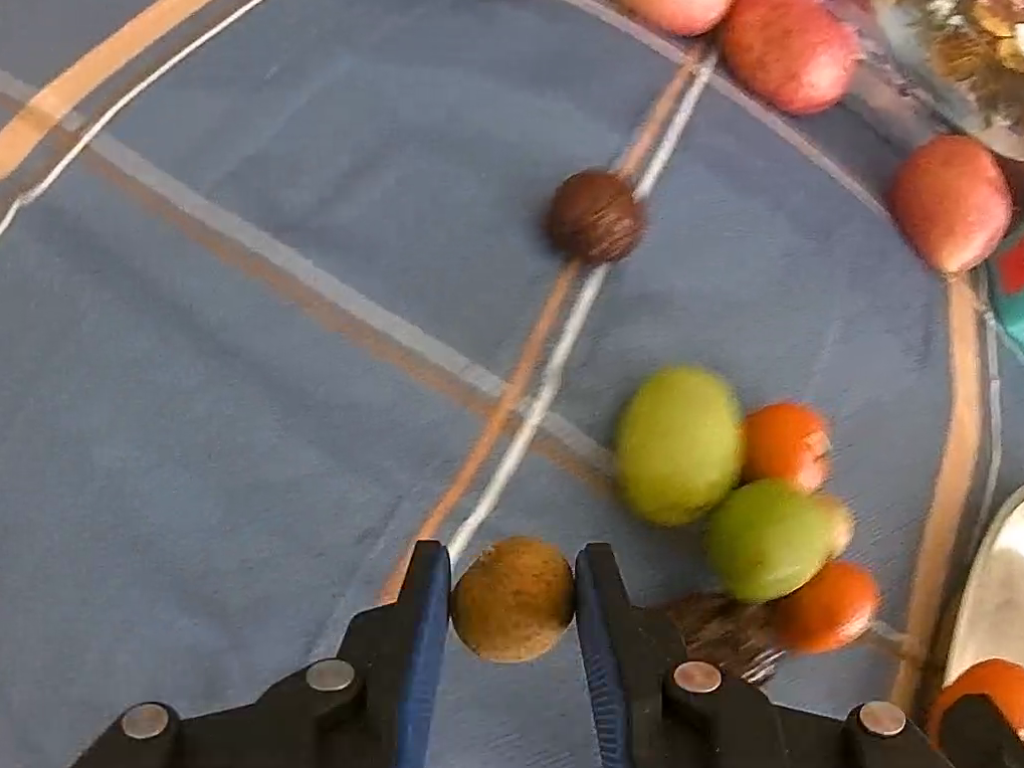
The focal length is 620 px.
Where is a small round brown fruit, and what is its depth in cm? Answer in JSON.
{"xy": [597, 221], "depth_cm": 19.7}
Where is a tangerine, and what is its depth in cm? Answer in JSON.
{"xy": [787, 439], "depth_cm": 18.7}
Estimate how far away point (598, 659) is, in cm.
9.1
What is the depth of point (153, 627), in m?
0.141
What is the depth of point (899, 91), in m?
0.297
